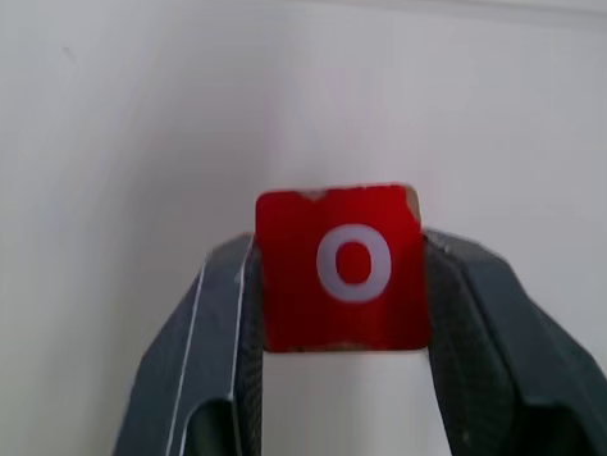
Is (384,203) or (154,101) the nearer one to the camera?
(384,203)

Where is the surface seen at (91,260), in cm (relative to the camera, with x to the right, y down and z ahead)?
(-6.5, 1.0, 15.0)

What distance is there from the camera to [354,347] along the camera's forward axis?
0.308ft

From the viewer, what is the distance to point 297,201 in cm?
10.0

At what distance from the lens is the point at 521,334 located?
66 millimetres

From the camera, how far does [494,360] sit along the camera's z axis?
6.4cm

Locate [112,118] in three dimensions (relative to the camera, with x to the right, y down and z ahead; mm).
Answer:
(-66, -38, 168)

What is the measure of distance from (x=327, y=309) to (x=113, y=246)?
85 millimetres

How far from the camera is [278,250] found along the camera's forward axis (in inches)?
3.86

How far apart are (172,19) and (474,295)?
0.525 feet

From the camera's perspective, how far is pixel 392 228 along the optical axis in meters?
0.10

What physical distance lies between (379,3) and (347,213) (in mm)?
126

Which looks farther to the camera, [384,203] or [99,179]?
[99,179]

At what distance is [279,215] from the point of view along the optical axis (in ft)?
0.33

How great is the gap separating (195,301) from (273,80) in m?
0.12

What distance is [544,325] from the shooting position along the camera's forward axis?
0.07 m

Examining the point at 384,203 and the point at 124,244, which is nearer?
the point at 384,203

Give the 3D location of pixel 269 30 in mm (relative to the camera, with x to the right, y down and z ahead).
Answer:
(-13, -74, 185)

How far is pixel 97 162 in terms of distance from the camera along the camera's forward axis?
16.2 centimetres
